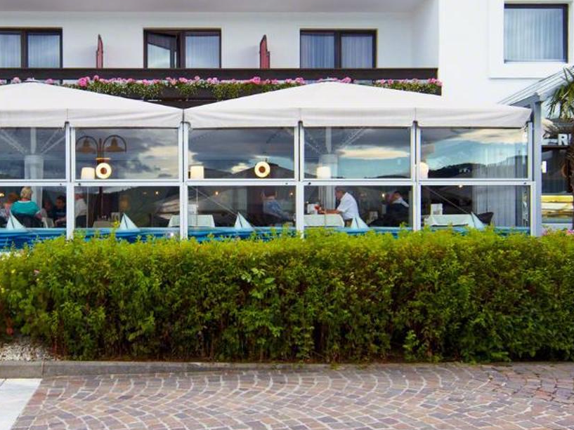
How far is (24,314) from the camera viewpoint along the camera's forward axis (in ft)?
16.3

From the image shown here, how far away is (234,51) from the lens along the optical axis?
16.0 m

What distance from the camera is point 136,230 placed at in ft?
30.8

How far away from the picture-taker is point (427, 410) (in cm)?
453

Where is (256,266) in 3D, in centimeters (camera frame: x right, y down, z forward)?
(-35, 47, 538)

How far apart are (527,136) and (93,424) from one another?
33.2 feet

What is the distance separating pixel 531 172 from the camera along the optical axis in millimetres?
11516

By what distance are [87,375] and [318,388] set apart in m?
2.05

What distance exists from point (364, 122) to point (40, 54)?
33.7 feet

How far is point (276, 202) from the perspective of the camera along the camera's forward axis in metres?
10.8

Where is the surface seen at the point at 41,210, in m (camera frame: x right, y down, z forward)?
(-4.60, -0.09, 9.68)

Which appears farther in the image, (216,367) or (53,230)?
(53,230)

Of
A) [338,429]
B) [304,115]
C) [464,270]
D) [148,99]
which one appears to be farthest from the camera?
[148,99]

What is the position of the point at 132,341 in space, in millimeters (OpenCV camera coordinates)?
(-1482, 1177, 5107)

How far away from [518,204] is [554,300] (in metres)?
6.34

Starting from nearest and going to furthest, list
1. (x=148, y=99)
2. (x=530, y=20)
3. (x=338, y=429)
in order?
(x=338, y=429) → (x=148, y=99) → (x=530, y=20)

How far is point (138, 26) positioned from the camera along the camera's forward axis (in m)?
15.2

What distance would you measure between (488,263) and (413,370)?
4.21 feet

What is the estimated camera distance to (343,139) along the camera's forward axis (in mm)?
10889

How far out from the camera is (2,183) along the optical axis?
955 cm

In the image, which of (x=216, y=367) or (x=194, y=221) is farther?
(x=194, y=221)

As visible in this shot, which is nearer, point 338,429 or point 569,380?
point 338,429

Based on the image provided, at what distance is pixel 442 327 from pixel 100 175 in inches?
264
